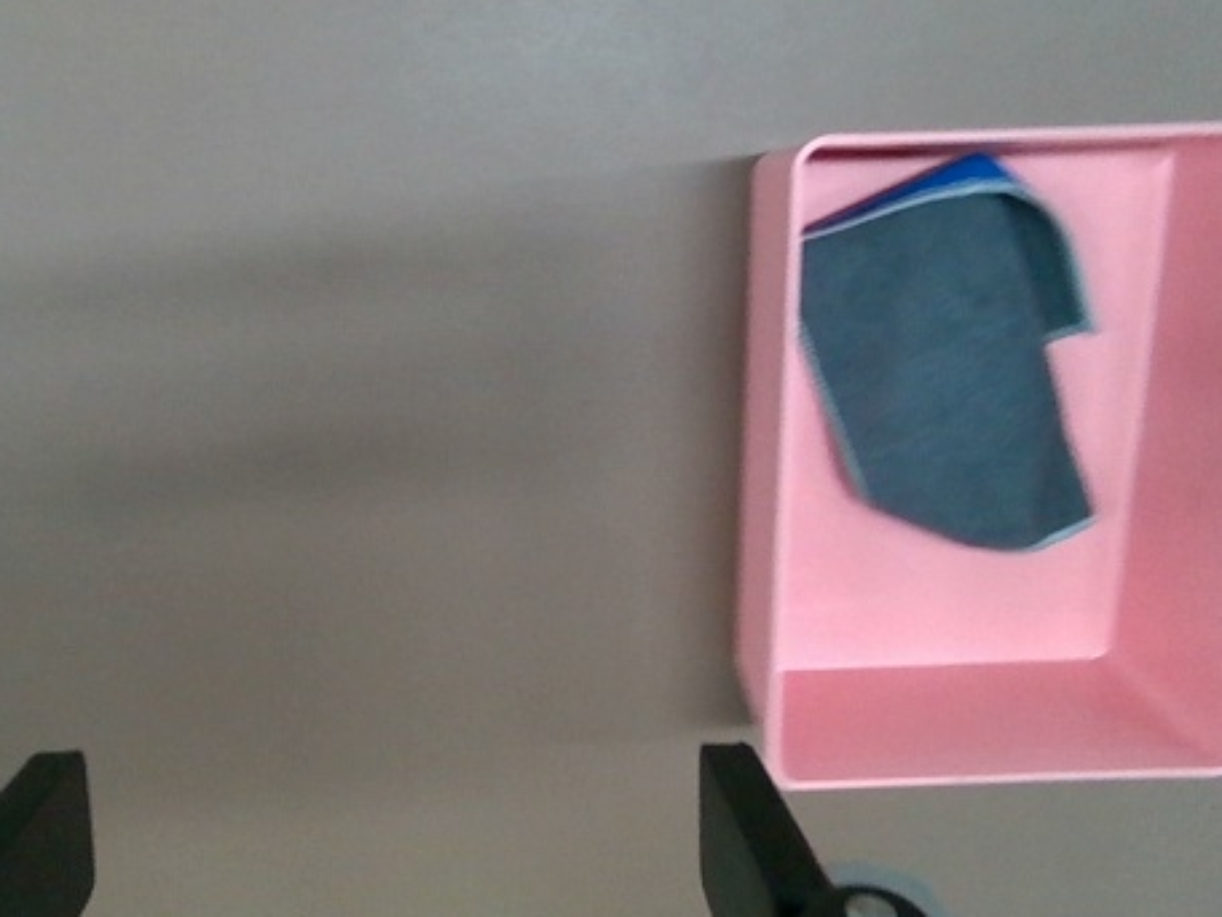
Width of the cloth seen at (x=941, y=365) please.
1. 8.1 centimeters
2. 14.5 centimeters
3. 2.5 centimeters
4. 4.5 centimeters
2. 14.5 centimeters

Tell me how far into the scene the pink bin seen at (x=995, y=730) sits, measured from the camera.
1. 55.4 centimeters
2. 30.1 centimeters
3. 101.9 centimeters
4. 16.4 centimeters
1. 55.4 centimeters

